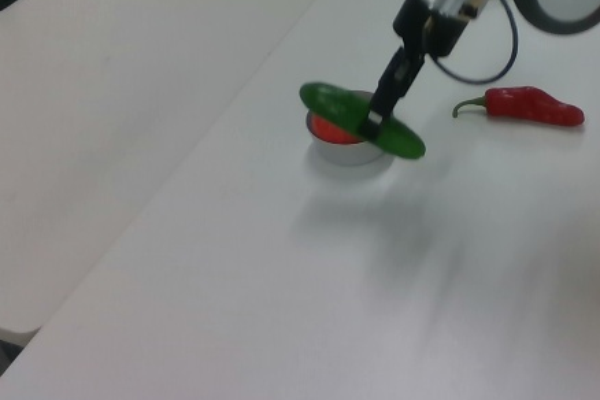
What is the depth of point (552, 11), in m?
0.781
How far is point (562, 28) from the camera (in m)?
0.798
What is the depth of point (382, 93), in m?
0.907
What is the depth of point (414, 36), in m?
0.904
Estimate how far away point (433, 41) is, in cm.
90.4
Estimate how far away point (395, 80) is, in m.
0.892
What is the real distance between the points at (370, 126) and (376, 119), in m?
0.011
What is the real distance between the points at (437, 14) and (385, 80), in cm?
10.6
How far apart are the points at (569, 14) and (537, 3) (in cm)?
3.1
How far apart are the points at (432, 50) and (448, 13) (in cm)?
4.4
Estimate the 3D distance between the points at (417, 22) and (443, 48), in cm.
4.2
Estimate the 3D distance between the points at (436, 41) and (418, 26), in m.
0.026
